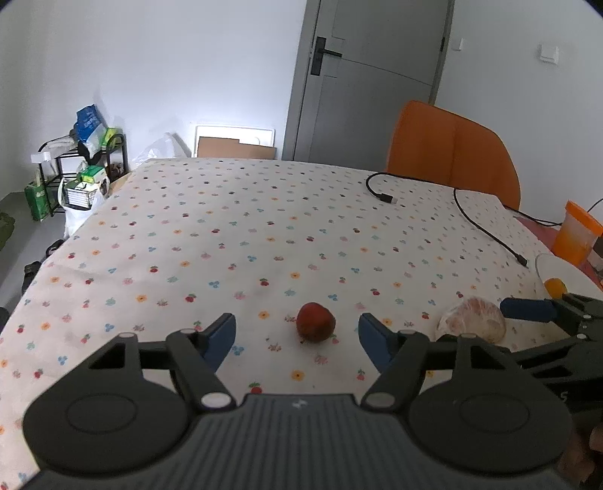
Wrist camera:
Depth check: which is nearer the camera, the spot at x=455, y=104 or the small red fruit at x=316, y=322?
The small red fruit at x=316, y=322, by the look of it.
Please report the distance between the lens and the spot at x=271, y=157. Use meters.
It's roughly 1.530 meters from the lens.
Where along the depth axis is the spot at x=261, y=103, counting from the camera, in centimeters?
Maybe 140.3 centimeters.
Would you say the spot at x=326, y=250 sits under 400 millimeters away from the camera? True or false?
true
